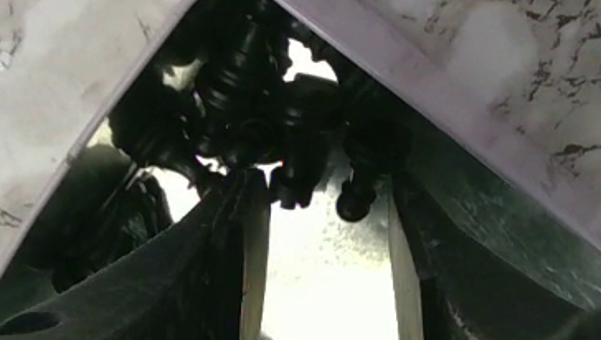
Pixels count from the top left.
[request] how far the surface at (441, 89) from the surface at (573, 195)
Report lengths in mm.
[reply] 39 millimeters
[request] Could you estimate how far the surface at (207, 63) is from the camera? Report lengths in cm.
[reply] 16.0 centimeters
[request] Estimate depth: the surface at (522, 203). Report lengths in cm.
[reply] 16.5 centimeters
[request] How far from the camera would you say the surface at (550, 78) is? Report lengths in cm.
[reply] 15.8 centimeters
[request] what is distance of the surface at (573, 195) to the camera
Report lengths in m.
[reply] 0.162 meters
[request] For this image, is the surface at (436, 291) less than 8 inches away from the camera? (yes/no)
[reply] yes
